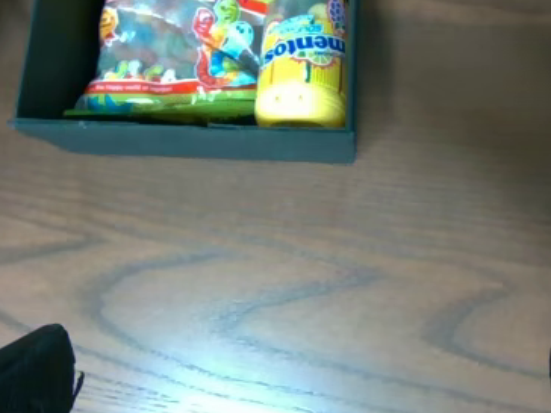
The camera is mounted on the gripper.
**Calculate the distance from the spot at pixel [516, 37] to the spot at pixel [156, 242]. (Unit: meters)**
0.291 m

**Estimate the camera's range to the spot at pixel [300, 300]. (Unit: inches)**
13.0 in

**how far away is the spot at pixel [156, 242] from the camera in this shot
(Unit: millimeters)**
349 mm

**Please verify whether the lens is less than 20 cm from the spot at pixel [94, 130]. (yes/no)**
No

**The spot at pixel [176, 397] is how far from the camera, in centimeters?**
33.4 cm

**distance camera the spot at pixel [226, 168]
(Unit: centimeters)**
34.9 cm

